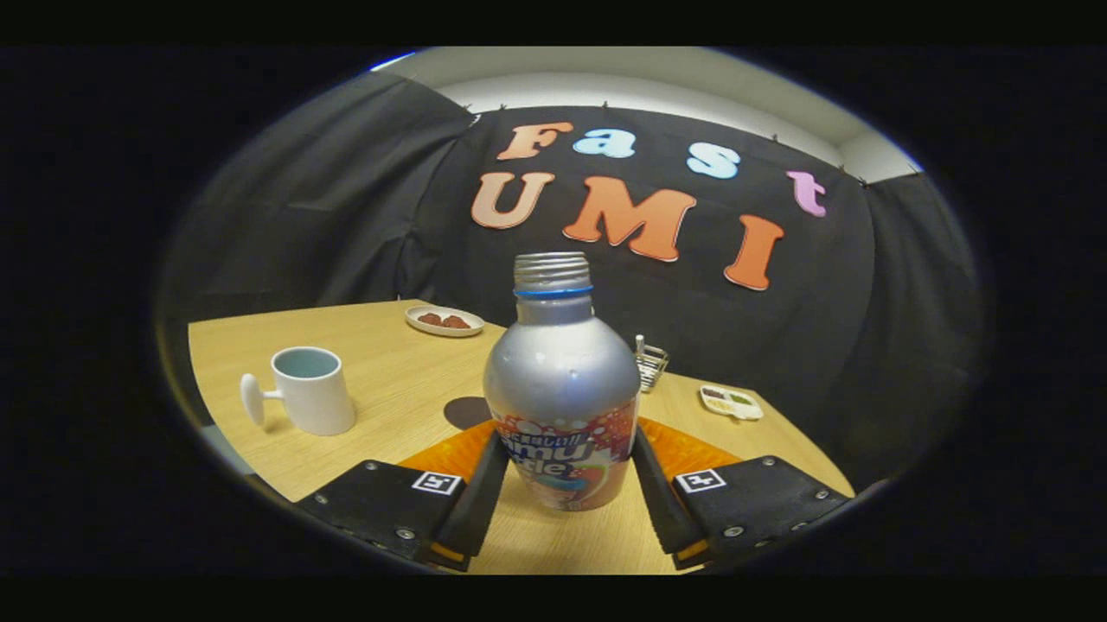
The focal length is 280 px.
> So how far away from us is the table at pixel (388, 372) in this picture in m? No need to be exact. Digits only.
0.40
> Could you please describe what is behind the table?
Black cloth hangs behind the table, with large colourful letters attached to it.
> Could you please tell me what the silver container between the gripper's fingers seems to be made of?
It seems to be made of metal, probably aluminium.
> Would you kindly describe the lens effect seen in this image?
Wide fisheye distortion with dark edges
